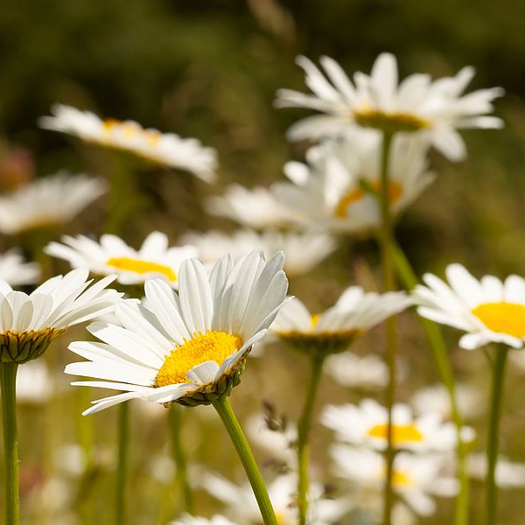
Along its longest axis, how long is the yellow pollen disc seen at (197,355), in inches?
I'd guess 0.7 inches.

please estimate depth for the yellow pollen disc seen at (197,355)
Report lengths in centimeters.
It's about 27.2 centimeters away.

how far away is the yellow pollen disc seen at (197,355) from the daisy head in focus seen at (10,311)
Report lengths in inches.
About 1.5 inches.

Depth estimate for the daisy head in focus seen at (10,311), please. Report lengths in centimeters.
It's about 27.1 centimeters away.

